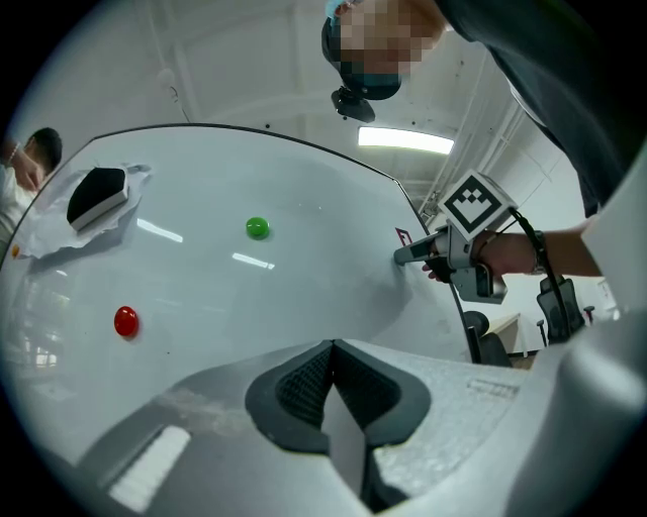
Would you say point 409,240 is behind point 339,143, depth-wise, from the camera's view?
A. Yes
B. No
B
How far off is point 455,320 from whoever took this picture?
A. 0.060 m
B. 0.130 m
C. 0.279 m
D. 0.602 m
C
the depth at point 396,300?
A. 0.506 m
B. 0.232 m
B
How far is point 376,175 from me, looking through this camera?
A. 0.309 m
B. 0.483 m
B
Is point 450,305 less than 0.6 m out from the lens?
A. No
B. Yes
B
